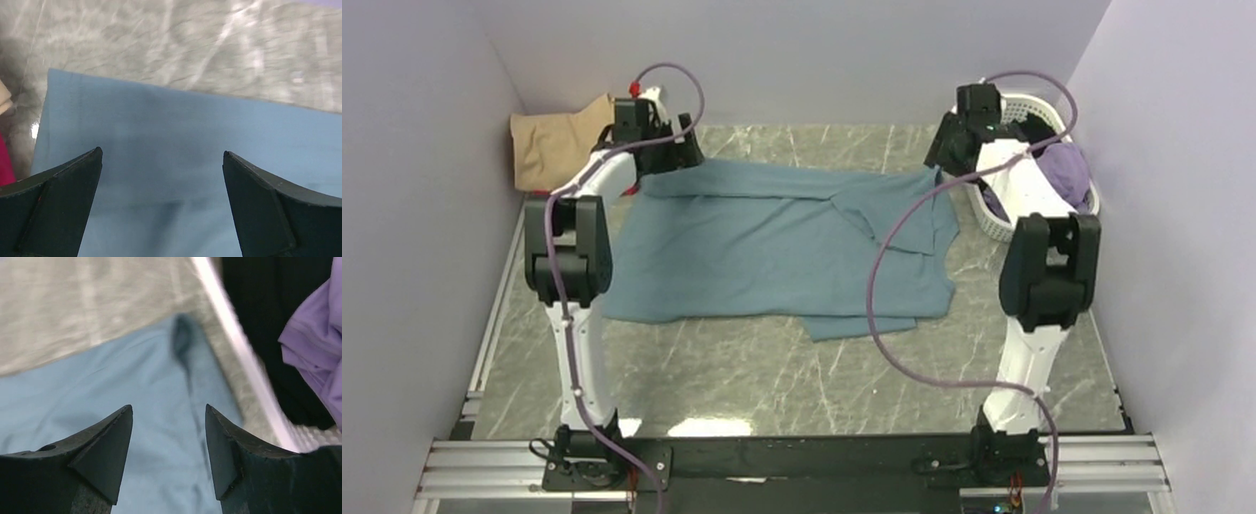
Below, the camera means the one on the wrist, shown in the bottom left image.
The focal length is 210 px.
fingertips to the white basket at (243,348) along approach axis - 3.8cm
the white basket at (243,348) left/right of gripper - right
